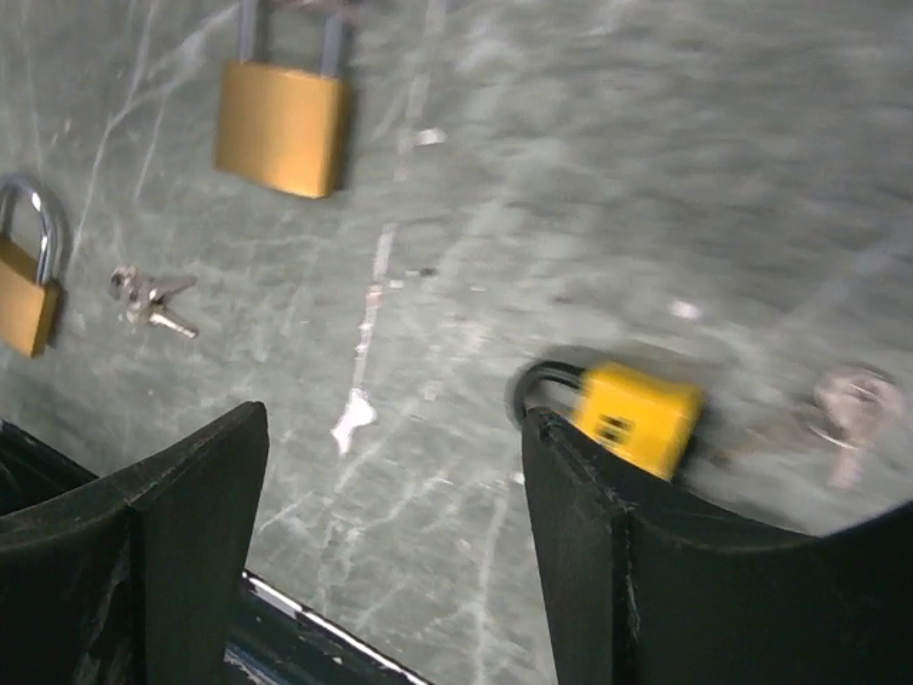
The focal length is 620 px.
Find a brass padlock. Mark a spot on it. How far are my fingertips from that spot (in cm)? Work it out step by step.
Where the fingertips would meet: at (395, 417), depth ~ 14.9 cm
Brass padlock: at (10, 288), depth ~ 35.0 cm
Forward = object depth - fingertip depth = 35.0 - 14.9 = 20.1 cm
Right of the fingertips ~ -22.7 cm
Down from the fingertips ~ -4.8 cm
Distance = sqrt(forward**2 + right**2 + down**2) = sqrt(20.1**2 + (-22.7)**2 + (-4.8)**2) = 30.7 cm
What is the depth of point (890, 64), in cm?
17.2
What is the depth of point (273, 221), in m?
0.278
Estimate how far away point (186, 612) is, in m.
0.093
